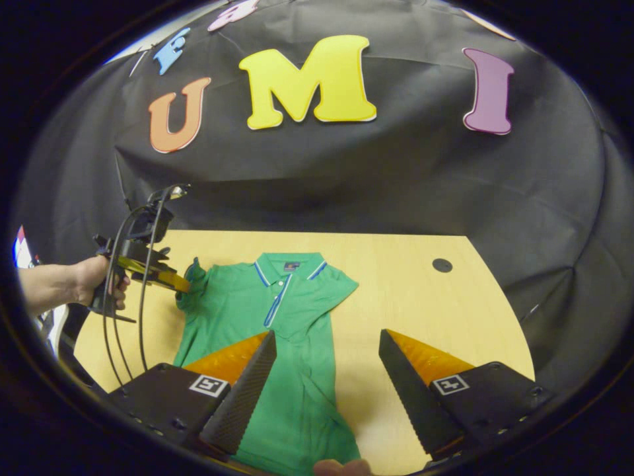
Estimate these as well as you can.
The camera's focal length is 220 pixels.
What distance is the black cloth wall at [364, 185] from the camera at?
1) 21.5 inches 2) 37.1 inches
1
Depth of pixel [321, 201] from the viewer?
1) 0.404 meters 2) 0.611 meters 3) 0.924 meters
2
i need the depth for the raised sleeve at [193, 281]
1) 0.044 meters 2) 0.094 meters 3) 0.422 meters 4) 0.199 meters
3
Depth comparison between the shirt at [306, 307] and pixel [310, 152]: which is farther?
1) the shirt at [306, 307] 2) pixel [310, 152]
2
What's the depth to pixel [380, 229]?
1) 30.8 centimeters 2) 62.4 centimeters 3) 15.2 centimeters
2
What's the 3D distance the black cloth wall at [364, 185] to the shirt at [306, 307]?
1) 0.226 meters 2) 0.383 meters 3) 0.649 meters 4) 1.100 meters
2
